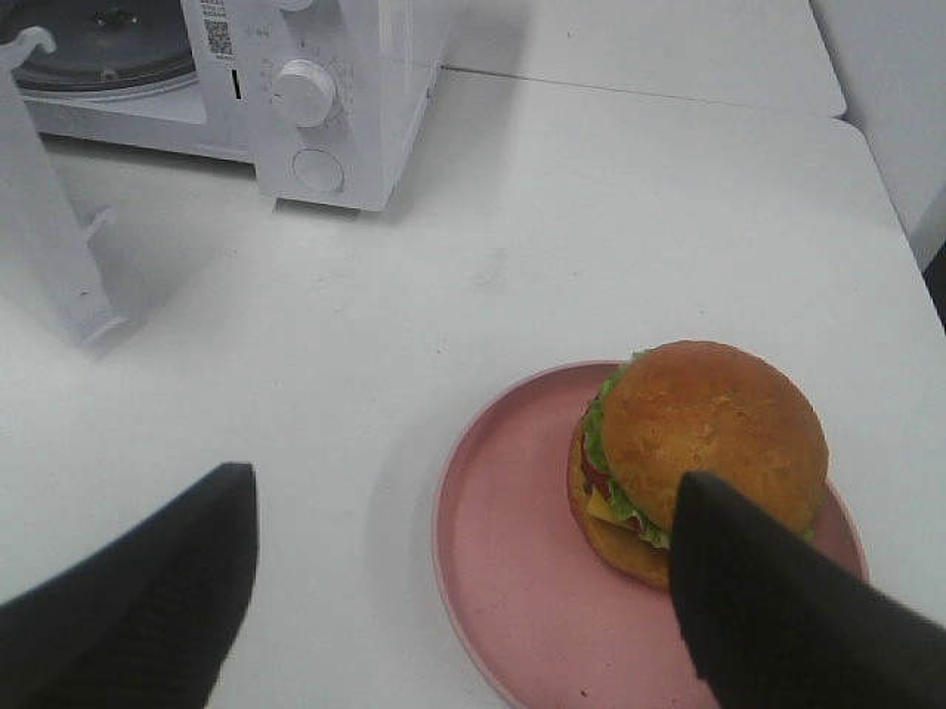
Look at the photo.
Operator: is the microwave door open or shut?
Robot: it's open
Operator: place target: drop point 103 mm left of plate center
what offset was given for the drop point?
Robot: The drop point offset is 103 mm.
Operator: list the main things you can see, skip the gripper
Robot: burger, pink plate, white microwave
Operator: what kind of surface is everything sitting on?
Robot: a plain white tabletop
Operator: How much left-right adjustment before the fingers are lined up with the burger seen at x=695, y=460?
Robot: Lining my fingers up with the burger seen at x=695, y=460 takes a sideways move of 8.9 cm to the right.
